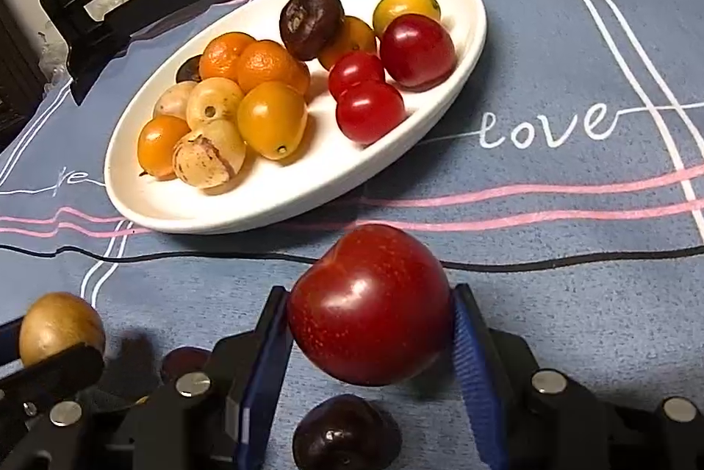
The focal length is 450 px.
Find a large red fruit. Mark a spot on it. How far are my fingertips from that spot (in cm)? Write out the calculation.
Where the fingertips would meet: pixel (377, 307), depth ≈ 12.9 cm
Large red fruit: pixel (369, 312), depth ≈ 10.4 cm
Forward = object depth − fingertip depth = 10.4 − 12.9 = -2.5 cm
Right of the fingertips ≈ -0.2 cm
Down from the fingertips ≈ -0.6 cm
Distance = √(forward² + right² + down²) = √((-2.5)² + (-0.2)² + (-0.6)²) = 2.6 cm
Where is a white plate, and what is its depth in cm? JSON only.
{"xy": [295, 192], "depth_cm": 17.4}
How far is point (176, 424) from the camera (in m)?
0.064
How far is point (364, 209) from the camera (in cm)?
20.2
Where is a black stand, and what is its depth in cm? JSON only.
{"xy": [95, 43], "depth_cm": 50.3}
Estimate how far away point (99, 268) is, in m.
0.234
